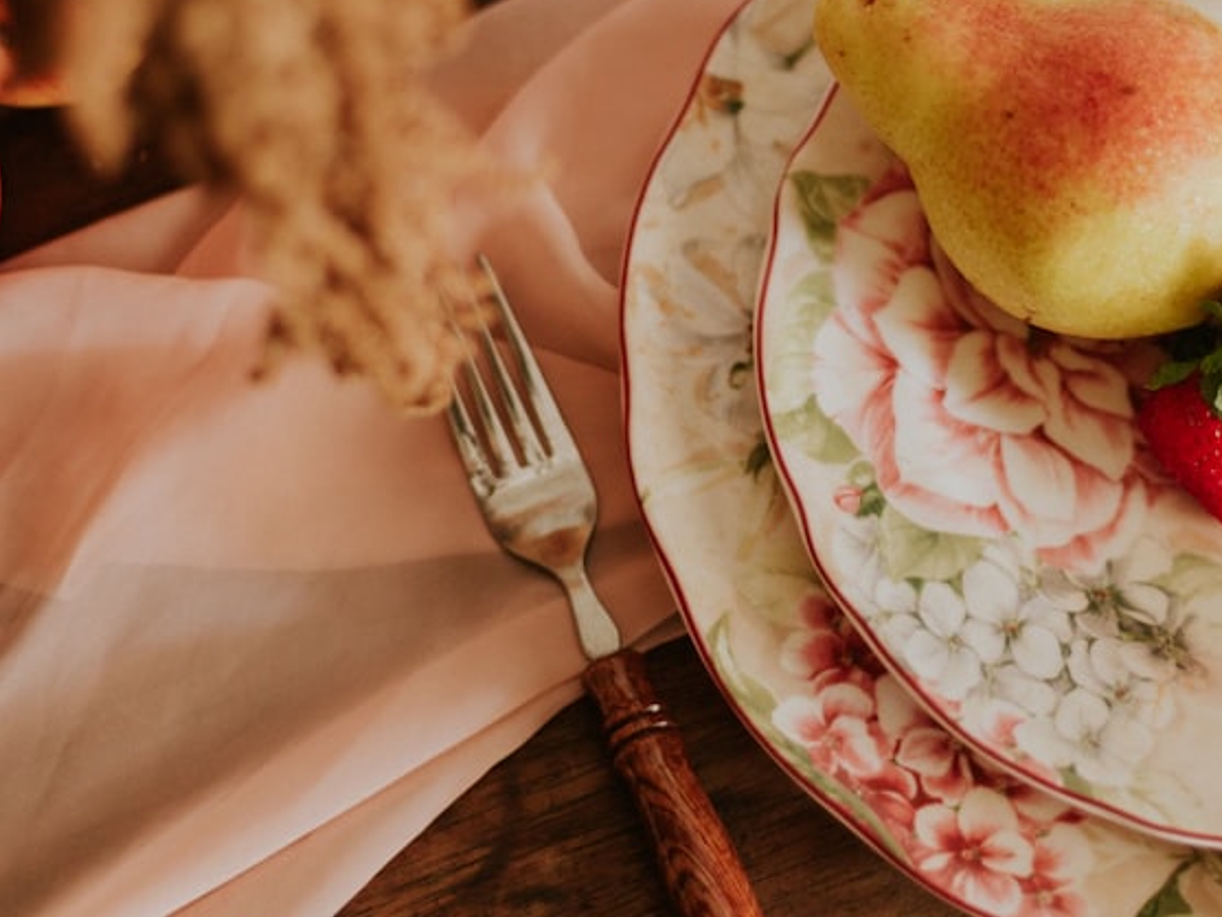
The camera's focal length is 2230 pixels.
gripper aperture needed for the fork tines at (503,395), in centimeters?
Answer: around 2.0 cm
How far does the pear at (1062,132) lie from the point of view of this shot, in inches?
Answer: around 17.0 in
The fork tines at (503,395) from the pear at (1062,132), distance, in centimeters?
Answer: around 13.0 cm
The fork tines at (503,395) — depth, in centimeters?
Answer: around 46.7 cm
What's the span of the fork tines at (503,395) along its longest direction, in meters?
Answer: around 0.045 m
